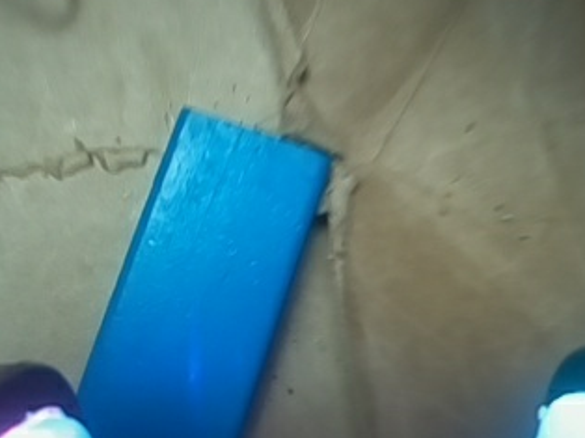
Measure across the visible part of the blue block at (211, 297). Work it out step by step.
Real span ~ 2.8 cm
Edge pixels: (124, 268), (277, 320)
Span in pixels = sqrt((277 - 124)**2 + (320 - 268)**2) = 162 px
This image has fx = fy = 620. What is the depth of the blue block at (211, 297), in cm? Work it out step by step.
Depth = focal length * real span / span in pixels = 620 * 2.8 / 162 = 10.7 cm
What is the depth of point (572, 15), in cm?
12.6
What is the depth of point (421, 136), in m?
0.128
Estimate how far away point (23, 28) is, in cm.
12.4
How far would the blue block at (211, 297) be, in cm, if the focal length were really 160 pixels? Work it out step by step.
Depth = focal length * real span / span in pixels = 160 * 2.8 / 162 = 2.8 cm
